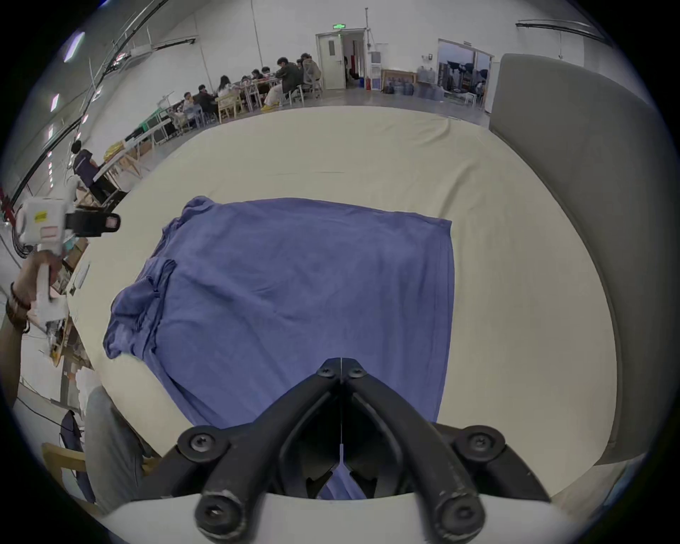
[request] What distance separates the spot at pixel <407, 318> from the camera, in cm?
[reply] 22.3 cm
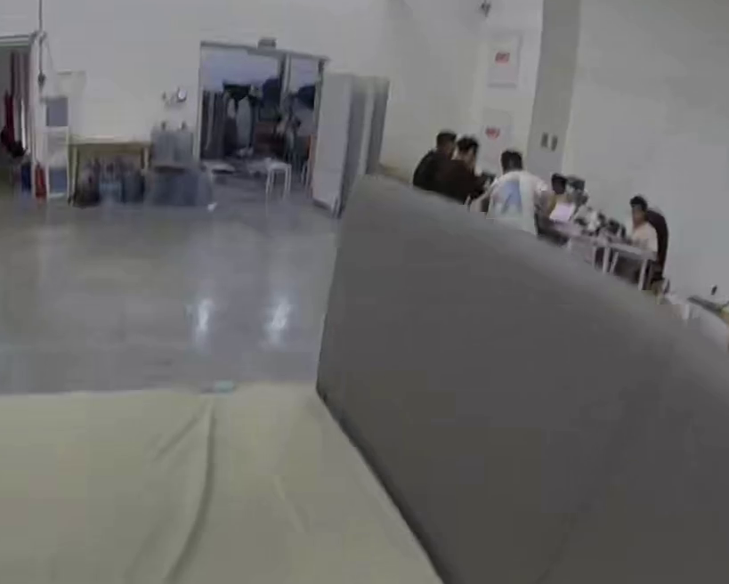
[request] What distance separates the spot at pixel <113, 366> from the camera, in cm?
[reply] 206.1 cm
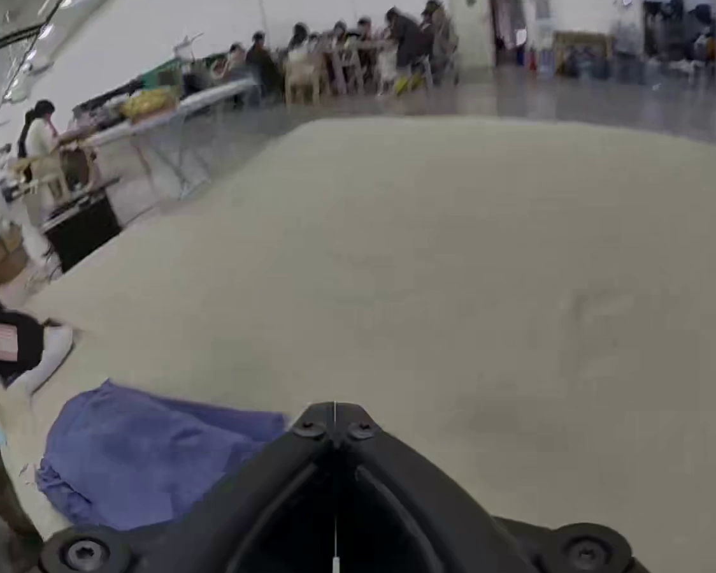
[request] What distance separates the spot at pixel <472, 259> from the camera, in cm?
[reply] 51.6 cm
